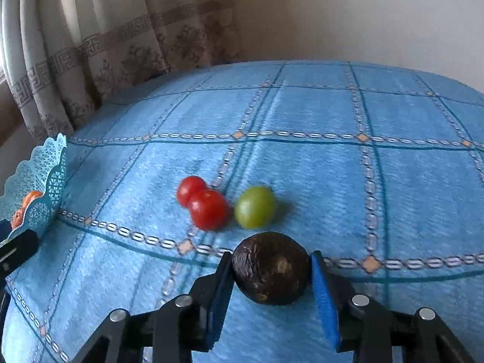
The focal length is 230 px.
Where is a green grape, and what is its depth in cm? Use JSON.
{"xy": [256, 207], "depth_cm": 14.3}
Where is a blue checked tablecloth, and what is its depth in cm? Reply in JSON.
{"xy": [385, 195], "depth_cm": 16.0}
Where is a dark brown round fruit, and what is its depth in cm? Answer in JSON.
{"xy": [271, 273], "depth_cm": 10.4}
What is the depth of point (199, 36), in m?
0.585
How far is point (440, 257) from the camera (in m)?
0.120
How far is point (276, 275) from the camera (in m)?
0.104
